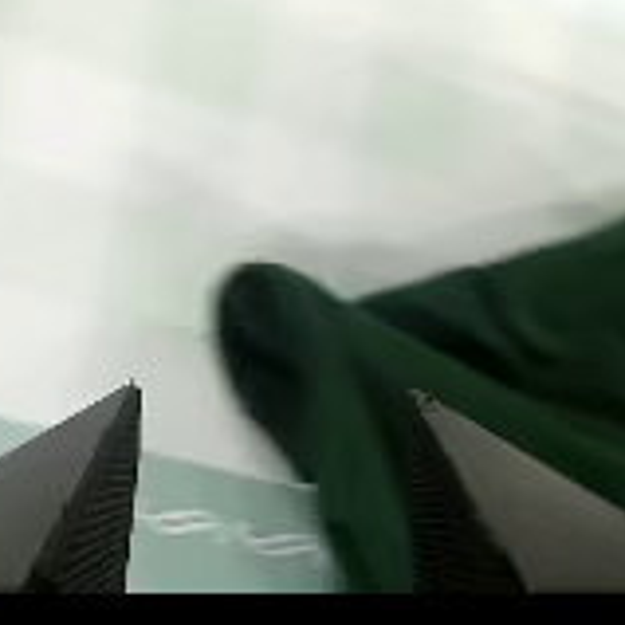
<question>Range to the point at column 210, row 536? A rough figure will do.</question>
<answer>12 inches.</answer>
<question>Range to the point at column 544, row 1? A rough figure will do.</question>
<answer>14 inches.</answer>
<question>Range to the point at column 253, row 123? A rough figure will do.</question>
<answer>13 inches.</answer>
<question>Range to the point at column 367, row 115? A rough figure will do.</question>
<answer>13 inches.</answer>
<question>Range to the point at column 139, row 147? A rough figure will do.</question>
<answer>12 inches.</answer>
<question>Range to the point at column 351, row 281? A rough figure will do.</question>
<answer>13 inches.</answer>
